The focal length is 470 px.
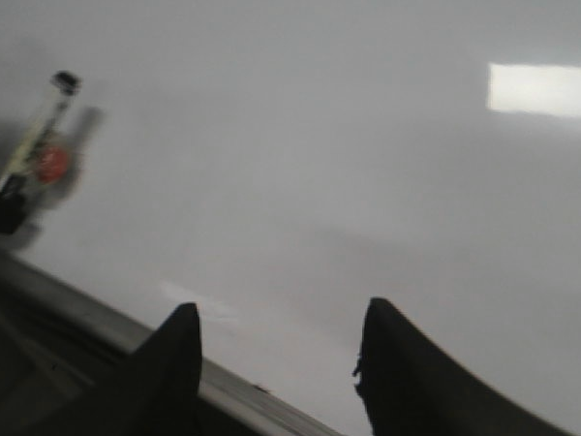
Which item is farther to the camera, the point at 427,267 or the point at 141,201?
the point at 141,201

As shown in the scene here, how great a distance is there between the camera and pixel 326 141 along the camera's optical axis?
269 millimetres

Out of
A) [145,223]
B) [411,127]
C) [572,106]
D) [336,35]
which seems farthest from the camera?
[145,223]

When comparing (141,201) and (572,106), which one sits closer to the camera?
(572,106)

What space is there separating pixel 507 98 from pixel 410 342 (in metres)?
0.183

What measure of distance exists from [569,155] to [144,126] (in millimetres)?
257

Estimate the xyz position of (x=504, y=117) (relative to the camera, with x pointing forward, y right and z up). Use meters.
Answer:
(0.232, 0.104, 0.049)

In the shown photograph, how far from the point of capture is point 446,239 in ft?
0.770

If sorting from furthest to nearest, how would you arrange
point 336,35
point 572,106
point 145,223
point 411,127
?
point 145,223 → point 336,35 → point 411,127 → point 572,106

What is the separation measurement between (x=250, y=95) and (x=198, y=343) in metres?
0.215

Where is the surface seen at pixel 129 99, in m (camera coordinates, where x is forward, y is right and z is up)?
(0.340, -0.116, 0.085)

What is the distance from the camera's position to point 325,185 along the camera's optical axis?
0.265 m

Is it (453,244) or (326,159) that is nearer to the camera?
(453,244)

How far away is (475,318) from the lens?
0.741 feet

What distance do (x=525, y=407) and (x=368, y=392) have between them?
14.3 cm

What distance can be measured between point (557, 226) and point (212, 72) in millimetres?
221

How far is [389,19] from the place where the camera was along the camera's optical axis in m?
0.265

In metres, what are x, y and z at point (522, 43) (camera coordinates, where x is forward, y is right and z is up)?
(0.234, 0.114, 0.086)

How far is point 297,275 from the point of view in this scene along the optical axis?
26.5 centimetres

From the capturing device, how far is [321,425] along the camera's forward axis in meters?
0.242

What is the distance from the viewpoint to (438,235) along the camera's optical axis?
0.237m

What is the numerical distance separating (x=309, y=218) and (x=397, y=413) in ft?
0.588

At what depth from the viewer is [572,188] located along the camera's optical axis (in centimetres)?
21.5
